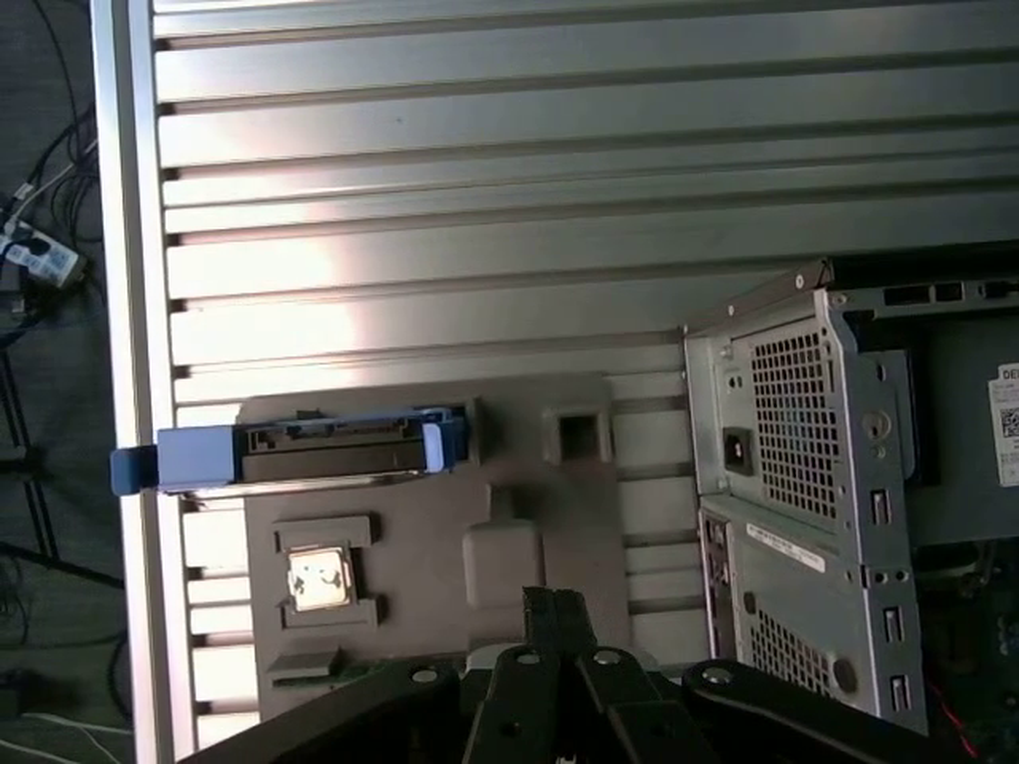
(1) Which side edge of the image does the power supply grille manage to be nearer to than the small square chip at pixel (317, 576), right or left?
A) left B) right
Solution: B) right
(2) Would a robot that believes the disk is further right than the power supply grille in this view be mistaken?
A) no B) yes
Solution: B) yes
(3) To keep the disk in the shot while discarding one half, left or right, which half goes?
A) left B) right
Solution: B) right
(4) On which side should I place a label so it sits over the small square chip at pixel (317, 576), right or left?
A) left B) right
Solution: A) left
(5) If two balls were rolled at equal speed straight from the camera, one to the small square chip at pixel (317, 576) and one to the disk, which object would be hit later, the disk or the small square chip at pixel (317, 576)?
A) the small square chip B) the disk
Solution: A) the small square chip
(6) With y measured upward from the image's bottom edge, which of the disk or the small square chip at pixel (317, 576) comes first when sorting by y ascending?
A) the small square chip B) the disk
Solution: A) the small square chip
